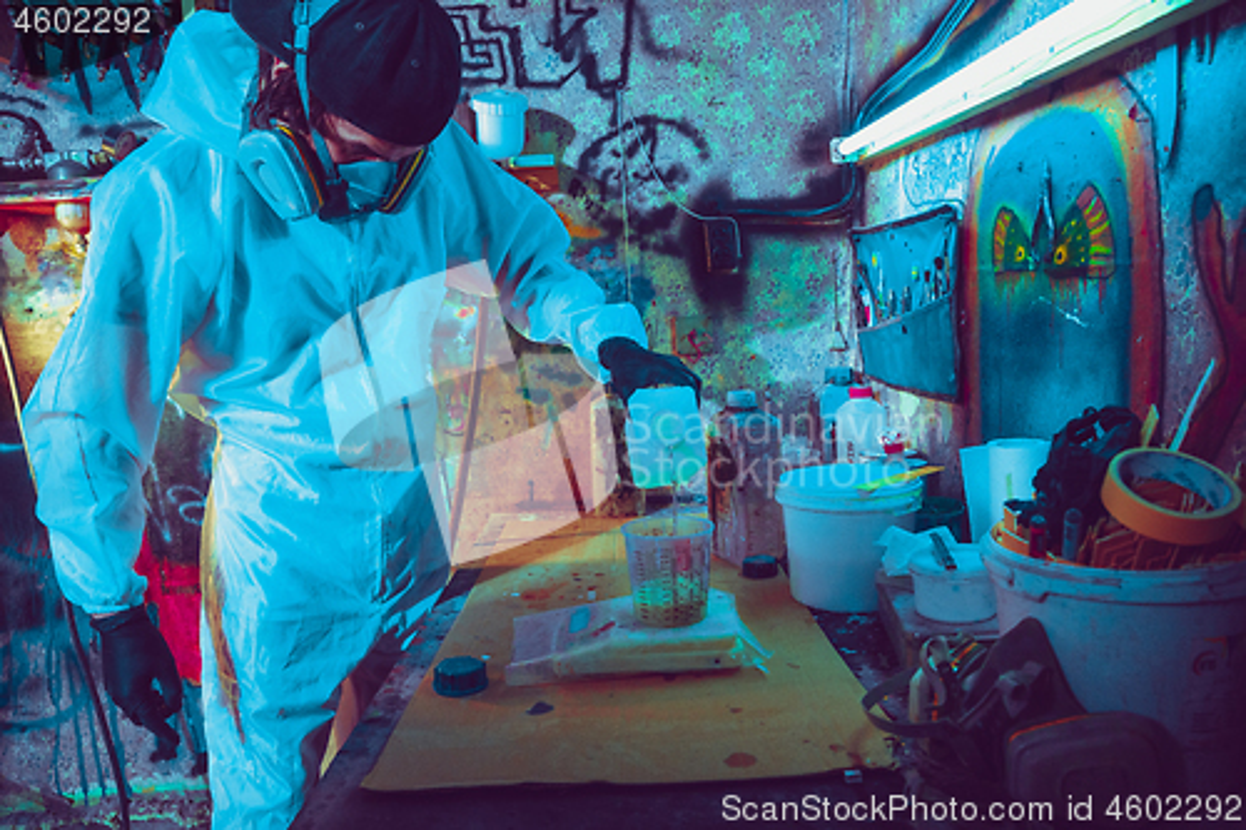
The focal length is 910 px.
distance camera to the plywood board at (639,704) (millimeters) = 1091
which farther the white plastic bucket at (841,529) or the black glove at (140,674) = white plastic bucket
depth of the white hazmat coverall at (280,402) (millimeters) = 1234
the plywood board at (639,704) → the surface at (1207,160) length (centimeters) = 89.8
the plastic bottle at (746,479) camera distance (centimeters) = 157.2
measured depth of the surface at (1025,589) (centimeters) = 85.9
